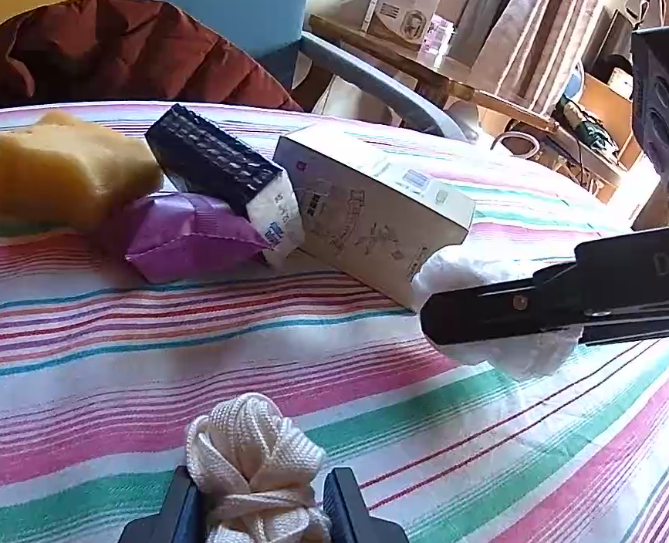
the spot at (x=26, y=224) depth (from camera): 17.4 centimeters
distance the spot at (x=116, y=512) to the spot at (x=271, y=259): 12.9 centimeters
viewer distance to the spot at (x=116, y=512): 9.9 centimeters
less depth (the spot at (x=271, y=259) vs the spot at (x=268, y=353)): the spot at (x=268, y=353)
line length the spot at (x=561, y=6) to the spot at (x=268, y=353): 170.4 centimeters
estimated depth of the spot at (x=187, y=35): 45.4 centimeters
